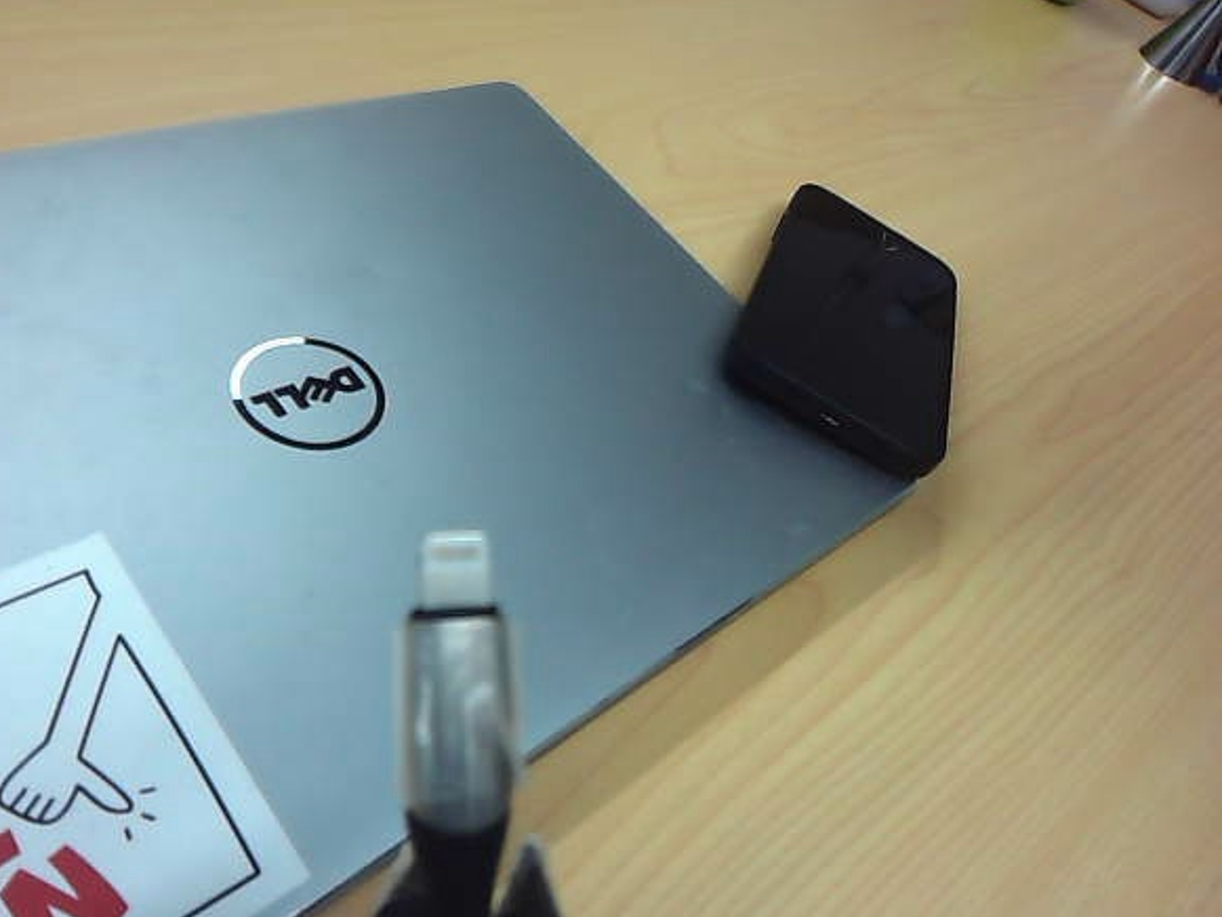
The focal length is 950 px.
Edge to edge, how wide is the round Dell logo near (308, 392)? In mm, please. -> 39
